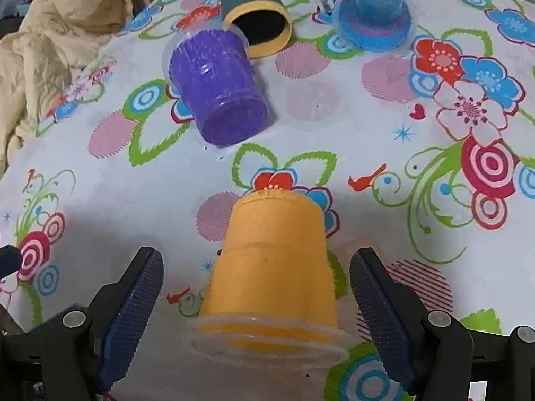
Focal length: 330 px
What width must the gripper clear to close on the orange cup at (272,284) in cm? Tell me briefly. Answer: Edge to edge, the orange cup at (272,284) spans 5.8 centimeters.
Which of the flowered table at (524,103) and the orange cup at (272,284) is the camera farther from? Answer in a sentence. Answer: Of the flowered table at (524,103) and the orange cup at (272,284), the one farther from the camera is the flowered table.
